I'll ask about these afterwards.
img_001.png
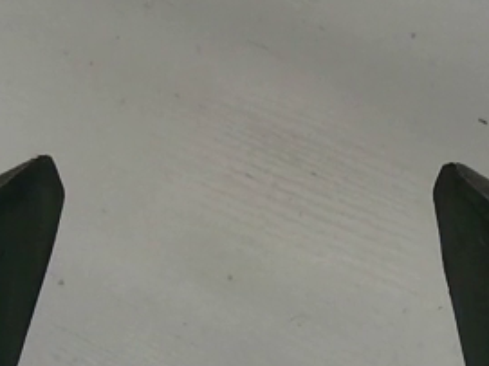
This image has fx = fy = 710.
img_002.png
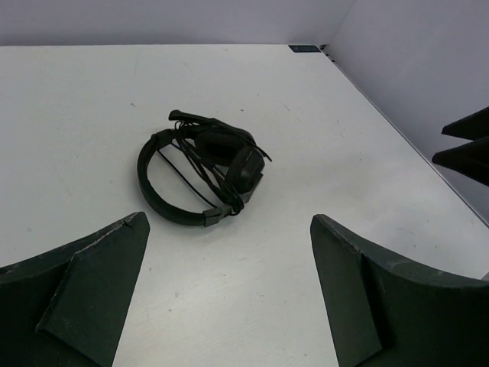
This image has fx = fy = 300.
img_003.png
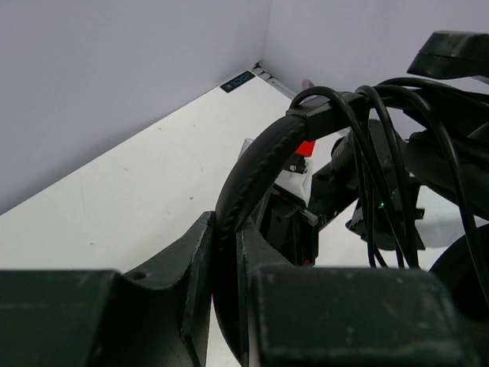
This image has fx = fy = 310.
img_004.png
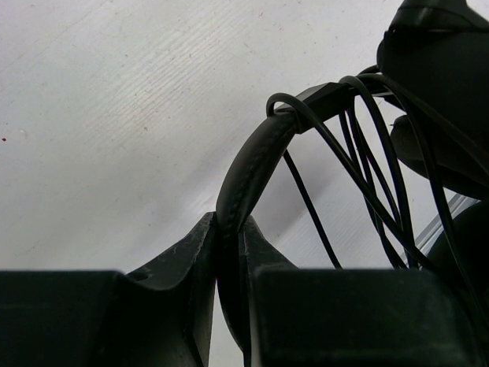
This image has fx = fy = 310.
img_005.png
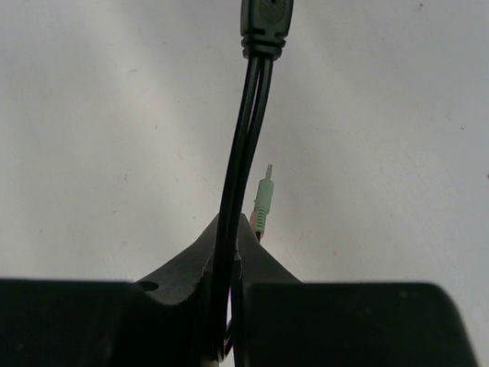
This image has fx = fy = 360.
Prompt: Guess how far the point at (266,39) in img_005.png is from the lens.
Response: 3.3 inches or so.

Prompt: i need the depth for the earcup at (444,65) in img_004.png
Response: 4.1 inches, roughly.

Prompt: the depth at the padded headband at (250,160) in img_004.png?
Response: Looks like 4.6 inches.

